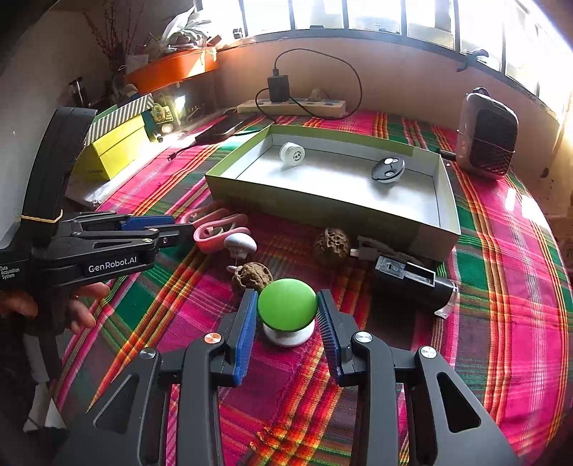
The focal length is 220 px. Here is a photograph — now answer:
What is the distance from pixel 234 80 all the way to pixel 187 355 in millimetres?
691

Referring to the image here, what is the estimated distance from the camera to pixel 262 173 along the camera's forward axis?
0.856 feet

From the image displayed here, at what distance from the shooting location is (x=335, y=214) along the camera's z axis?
0.17m

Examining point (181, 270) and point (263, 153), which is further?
point (263, 153)

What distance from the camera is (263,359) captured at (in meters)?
0.12

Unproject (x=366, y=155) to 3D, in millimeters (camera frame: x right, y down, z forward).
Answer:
(107, -111, 260)

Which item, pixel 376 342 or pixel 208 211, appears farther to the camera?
pixel 208 211

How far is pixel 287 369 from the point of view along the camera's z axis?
0.12 metres

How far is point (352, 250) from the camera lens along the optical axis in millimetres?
168

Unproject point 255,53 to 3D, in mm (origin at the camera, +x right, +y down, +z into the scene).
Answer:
(-81, -510, 435)

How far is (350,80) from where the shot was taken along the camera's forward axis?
41.8cm

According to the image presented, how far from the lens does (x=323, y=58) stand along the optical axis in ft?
1.31

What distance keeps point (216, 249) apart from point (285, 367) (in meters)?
0.11

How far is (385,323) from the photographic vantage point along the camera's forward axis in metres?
0.13

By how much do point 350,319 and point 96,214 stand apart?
0.23 metres

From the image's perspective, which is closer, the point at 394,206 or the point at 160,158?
the point at 394,206

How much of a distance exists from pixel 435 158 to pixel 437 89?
32.9 cm

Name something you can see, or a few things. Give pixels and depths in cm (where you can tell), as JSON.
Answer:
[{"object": "green cap", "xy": [287, 308], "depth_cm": 11.3}, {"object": "yellow box", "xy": [115, 151], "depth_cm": 33.7}, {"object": "open green box", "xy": [322, 204], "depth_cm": 17.1}, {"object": "small heater", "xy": [487, 140]}, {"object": "black disc", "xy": [389, 169], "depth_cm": 21.9}]
